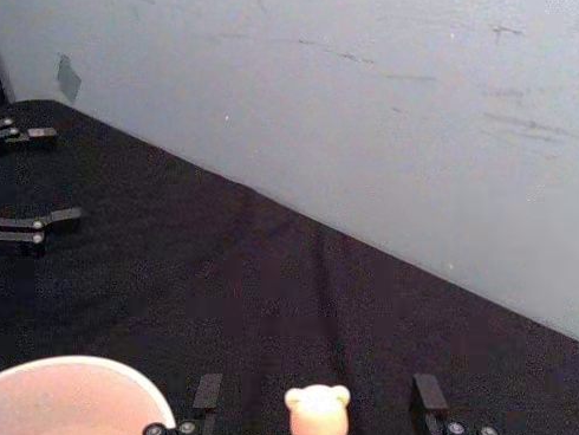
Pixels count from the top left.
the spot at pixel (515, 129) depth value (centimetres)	35.3
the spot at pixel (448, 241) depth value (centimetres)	43.0
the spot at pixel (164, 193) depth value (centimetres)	55.0
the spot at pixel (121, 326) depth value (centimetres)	37.6
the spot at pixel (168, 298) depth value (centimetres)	40.5
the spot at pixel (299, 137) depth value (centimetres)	49.2
